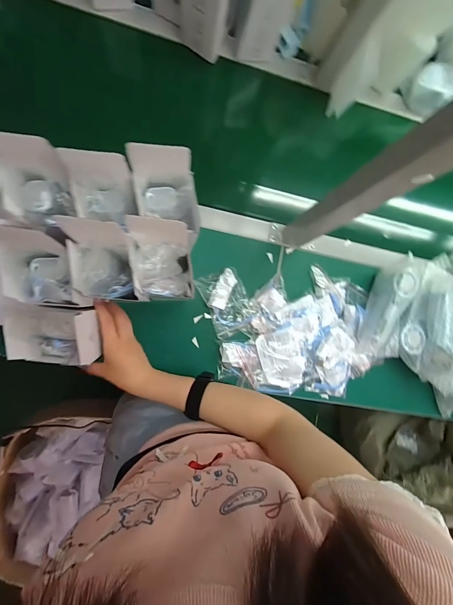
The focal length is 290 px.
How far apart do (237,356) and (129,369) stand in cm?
20.7

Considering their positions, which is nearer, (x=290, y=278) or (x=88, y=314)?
(x=88, y=314)

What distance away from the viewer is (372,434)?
43.50 inches

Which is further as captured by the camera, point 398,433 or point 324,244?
point 398,433

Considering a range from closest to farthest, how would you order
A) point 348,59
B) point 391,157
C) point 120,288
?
point 391,157, point 120,288, point 348,59

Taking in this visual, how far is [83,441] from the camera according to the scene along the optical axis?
0.863m

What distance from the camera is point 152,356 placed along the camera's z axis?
0.564 metres

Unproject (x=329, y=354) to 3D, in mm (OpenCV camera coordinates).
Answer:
(202, 101, 572)

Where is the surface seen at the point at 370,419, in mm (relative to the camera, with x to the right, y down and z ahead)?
(563, 459, 1144)

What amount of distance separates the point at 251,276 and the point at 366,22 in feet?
1.499

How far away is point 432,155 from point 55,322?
45.6 cm

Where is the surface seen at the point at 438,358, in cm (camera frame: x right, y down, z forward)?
(40.5, 10.6, 55.8)

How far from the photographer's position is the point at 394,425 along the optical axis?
1.091 m

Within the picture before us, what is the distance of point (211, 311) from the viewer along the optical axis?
557 millimetres

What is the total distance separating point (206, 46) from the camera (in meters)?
0.539

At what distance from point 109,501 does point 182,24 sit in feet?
2.377

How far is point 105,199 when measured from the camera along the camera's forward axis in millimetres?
361

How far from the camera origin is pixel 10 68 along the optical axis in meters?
0.772

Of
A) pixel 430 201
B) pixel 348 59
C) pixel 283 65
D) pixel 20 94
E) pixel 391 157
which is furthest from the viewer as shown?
pixel 430 201

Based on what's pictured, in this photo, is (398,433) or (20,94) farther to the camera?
(398,433)

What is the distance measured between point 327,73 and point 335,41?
5.1cm

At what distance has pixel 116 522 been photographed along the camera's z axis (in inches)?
8.88

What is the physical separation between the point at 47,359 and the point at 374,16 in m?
0.707
